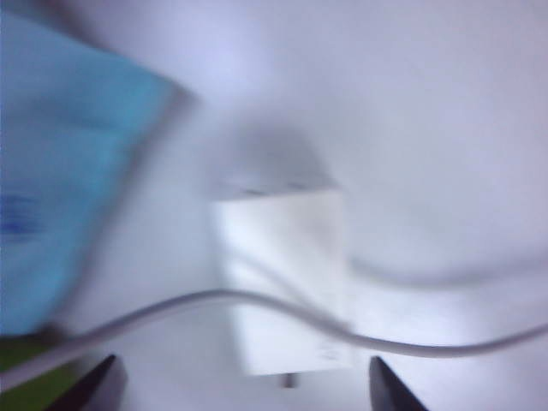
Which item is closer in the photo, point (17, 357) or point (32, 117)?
point (32, 117)

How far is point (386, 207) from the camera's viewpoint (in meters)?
0.165

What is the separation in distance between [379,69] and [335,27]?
23 mm

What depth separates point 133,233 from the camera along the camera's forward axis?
0.174 metres

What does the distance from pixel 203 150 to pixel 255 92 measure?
3.2 centimetres

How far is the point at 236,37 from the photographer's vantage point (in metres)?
0.149

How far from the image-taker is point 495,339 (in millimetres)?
178

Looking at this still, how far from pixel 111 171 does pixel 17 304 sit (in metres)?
0.064

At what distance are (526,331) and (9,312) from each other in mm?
216

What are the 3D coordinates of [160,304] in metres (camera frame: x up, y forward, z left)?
(-0.046, 0.183, 0.057)

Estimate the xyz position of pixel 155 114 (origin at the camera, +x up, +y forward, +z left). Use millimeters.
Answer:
(38, 159, 51)

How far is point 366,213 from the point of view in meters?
0.166

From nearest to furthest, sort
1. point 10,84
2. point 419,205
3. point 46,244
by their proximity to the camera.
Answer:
point 10,84 < point 46,244 < point 419,205

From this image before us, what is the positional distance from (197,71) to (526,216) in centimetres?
14.7

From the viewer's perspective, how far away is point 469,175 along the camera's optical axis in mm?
159

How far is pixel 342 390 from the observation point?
18.9 centimetres

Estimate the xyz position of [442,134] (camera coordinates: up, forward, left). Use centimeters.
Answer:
(2.9, 15.5, -6.4)

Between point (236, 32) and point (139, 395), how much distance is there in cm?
17.7

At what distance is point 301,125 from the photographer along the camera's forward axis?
0.157 m

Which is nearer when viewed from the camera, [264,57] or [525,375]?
[264,57]

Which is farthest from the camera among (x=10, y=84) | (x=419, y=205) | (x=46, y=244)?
(x=419, y=205)

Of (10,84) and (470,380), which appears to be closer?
(10,84)

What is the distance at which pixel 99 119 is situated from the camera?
12.3cm
